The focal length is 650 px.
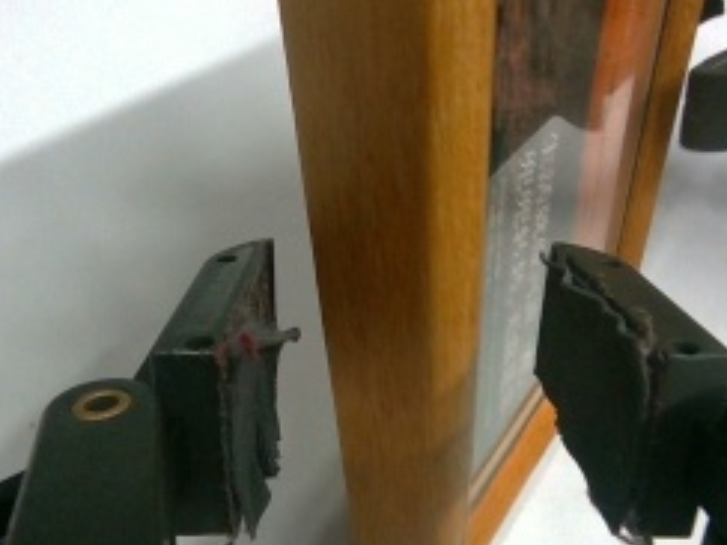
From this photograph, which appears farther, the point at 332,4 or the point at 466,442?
the point at 466,442

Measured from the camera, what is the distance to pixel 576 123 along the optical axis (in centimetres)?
10.7

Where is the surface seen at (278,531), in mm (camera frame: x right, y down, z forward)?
(-19, 57, 142)

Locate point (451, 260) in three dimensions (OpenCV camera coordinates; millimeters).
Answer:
(10, -1, 78)

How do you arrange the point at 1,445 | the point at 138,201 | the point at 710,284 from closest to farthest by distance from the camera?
1. the point at 1,445
2. the point at 138,201
3. the point at 710,284

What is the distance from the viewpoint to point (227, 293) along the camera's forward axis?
8.3cm

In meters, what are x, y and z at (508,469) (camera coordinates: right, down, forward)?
(0.032, 0.043, 0.143)

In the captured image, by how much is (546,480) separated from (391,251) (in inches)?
4.61

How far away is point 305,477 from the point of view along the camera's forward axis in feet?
0.496

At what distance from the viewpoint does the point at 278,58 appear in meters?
0.240

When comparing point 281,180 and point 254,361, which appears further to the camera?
point 281,180

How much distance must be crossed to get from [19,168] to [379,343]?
13.7cm

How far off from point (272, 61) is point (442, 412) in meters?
0.183

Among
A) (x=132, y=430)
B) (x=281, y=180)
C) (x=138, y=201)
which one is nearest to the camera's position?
(x=132, y=430)

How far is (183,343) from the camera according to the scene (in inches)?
2.84

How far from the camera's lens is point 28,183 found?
17.4cm

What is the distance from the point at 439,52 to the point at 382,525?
0.081 meters

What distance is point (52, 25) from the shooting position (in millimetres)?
213

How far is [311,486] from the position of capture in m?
0.150

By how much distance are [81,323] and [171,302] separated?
22mm

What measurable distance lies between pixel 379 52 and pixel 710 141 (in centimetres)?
12.0

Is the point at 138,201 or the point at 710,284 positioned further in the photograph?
the point at 710,284

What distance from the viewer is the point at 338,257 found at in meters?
0.085
